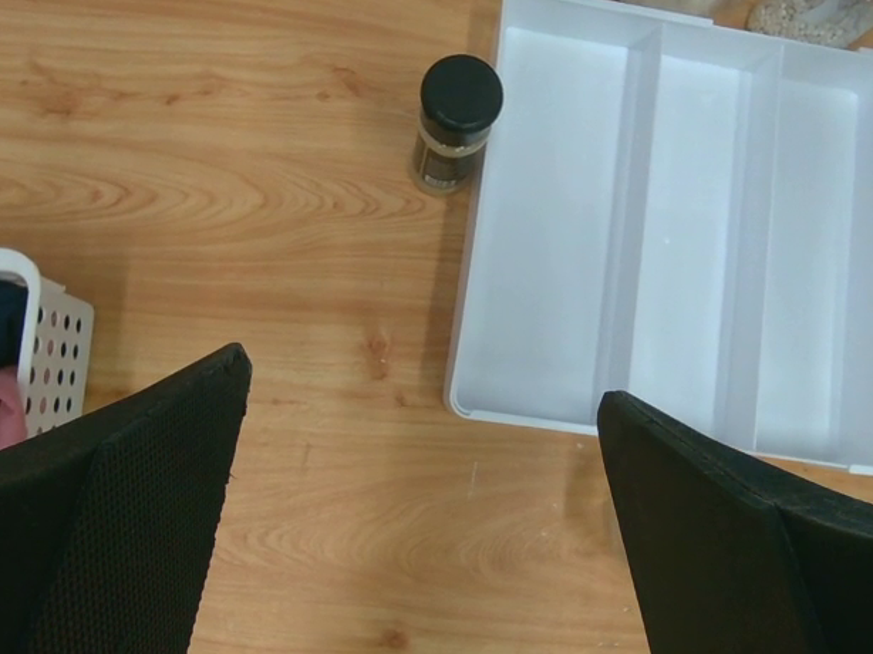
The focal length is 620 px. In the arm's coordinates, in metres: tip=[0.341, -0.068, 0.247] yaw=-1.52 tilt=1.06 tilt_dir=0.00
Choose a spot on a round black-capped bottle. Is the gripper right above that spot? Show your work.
Round black-capped bottle: pixel (459, 86)
Spot straight below the gripper: (391, 416)
Error right in the picture ≈ 0.025 m
Error up in the picture ≈ 0.157 m
Picture right, in the arm's axes = (cos(yaw), sin(yaw)) = (cos(-1.52), sin(-1.52)) = (0.051, -0.999)
Picture up, in the arm's axes = (-sin(yaw), cos(yaw)) = (0.999, 0.051)
Move = error right · picture right + error up · picture up = 0.025 · (0.051, -0.999) + 0.157 · (0.999, 0.051) = (0.158, -0.017) m
New position = tip + move = (0.341, -0.068) + (0.158, -0.017) = (0.499, -0.085) m
Distance to move = √(0.158² + (-0.017)²) = 0.159 m
Lined up (within 0.02 m)? 0.159 ≥ 0.02, so no
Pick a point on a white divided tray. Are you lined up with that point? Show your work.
White divided tray: pixel (711, 269)
Spot straight below the gripper: (391, 416)
Error right in the picture ≈ 0.208 m
Error up in the picture ≈ 0.101 m
Picture right, in the arm's axes = (cos(yaw), sin(yaw)) = (cos(-1.52), sin(-1.52)) = (0.051, -0.999)
Picture up, in the arm's axes = (-sin(yaw), cos(yaw)) = (0.999, 0.051)
Move = error right · picture right + error up · picture up = 0.208 · (0.051, -0.999) + 0.101 · (0.999, 0.051) = (0.112, -0.203) m
New position = tip + move = (0.341, -0.068) + (0.112, -0.203) = (0.453, -0.271) m
Distance to move = √(0.112² + (-0.203)²) = 0.232 m
Lined up (within 0.02 m)? 0.232 ≥ 0.02, so no
